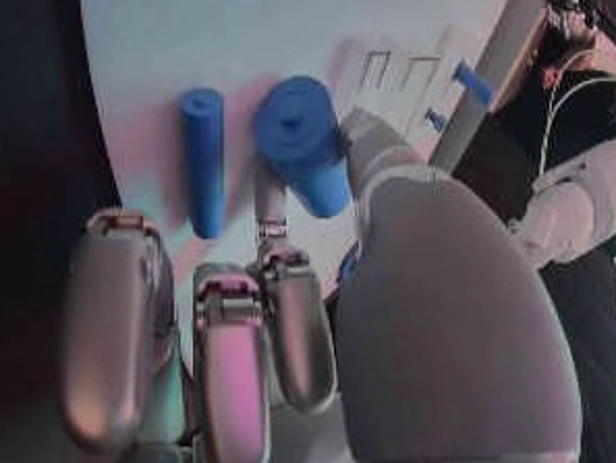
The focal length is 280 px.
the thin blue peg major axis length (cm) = 5
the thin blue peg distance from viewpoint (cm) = 9
